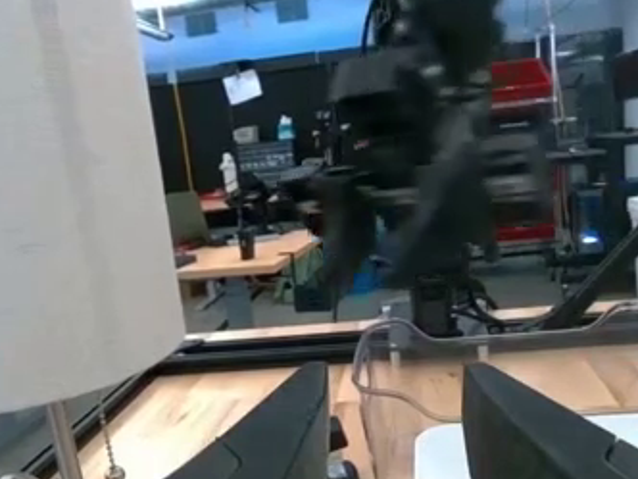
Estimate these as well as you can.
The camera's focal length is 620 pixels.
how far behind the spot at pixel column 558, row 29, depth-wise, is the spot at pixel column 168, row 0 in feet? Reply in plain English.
With the spot at pixel column 558, row 29 set to zero depth, the spot at pixel column 168, row 0 sits at 2.3 feet.
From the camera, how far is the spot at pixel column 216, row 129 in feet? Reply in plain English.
The camera is separated from the spot at pixel column 216, row 129 by 17.4 feet.
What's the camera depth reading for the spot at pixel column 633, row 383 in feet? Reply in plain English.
The spot at pixel column 633, row 383 is at a depth of 2.1 feet.
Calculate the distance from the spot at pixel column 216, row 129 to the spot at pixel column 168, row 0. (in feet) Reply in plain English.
The 3D distance between the spot at pixel column 216, row 129 and the spot at pixel column 168, row 0 comes to 3.6 feet.
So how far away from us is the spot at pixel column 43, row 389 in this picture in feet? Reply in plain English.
The scene depth at the spot at pixel column 43, row 389 is 0.9 feet.
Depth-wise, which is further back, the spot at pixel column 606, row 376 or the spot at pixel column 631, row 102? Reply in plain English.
Of the two, the spot at pixel column 606, row 376 and the spot at pixel column 631, row 102, the farther is the spot at pixel column 631, row 102.
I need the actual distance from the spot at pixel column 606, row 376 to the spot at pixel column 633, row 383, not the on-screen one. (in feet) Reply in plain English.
The distance separating the spot at pixel column 606, row 376 and the spot at pixel column 633, row 383 is roughly 0.1 feet.
